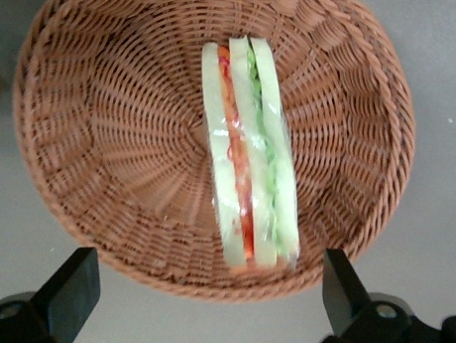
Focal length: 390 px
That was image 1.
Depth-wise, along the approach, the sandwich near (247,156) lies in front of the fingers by 7.9 cm.
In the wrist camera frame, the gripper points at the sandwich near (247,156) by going up.
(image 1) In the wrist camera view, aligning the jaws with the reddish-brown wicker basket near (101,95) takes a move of 10.3 cm to the left and 5.4 cm up.
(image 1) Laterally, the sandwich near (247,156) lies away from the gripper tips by 1.6 cm to the right.
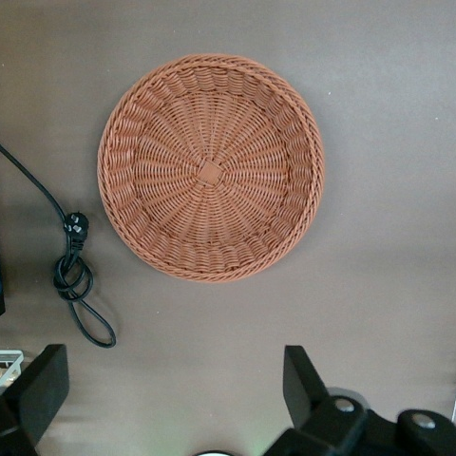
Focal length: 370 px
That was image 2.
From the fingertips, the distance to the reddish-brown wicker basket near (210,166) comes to 38.0 cm.
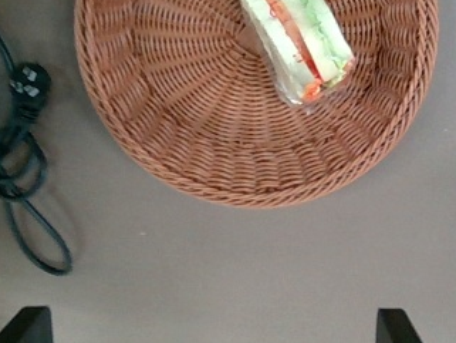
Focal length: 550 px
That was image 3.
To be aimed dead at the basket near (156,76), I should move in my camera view up.
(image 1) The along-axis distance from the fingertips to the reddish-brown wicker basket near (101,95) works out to 16.5 cm.
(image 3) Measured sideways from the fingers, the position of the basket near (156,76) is 7.9 cm to the left.
